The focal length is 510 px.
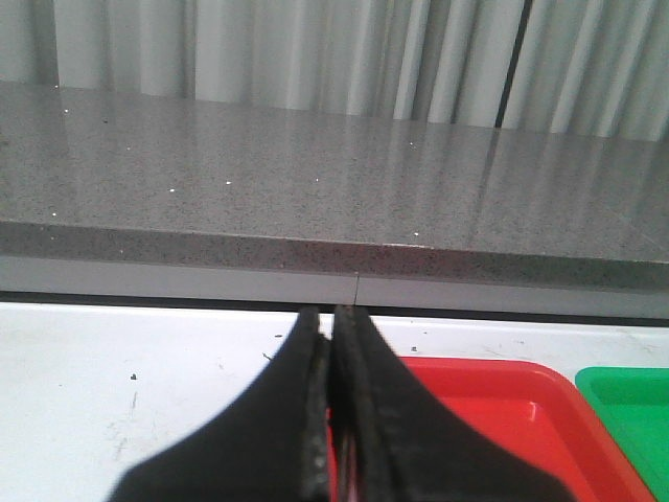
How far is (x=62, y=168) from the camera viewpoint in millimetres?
666

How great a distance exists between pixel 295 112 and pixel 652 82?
768mm

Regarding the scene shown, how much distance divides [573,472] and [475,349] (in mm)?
165

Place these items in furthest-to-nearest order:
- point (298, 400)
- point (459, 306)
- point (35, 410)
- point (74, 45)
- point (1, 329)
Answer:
1. point (74, 45)
2. point (459, 306)
3. point (1, 329)
4. point (35, 410)
5. point (298, 400)

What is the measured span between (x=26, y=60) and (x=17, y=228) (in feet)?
2.284

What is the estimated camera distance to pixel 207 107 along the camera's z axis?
1053mm

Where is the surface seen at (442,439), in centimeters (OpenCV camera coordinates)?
(1.4, 2.8, 6.9)

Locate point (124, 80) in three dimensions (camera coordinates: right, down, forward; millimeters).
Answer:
(-440, -309, 1080)

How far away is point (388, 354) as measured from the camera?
95 mm

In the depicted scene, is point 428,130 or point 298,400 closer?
point 298,400

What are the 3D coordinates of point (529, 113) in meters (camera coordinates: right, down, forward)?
(0.426, -0.251, 1.132)

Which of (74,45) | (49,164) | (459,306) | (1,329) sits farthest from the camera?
(74,45)

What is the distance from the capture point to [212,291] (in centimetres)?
58.3

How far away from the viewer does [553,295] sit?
0.612 metres

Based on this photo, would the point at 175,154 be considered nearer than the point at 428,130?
Yes

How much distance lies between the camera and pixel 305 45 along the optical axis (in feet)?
3.335

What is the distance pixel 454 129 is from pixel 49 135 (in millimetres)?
773

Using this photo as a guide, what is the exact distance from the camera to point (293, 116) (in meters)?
1.058

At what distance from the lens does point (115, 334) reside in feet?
1.739

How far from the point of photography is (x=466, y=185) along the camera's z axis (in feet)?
2.570

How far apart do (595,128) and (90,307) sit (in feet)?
3.556

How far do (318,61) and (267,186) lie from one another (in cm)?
46.8
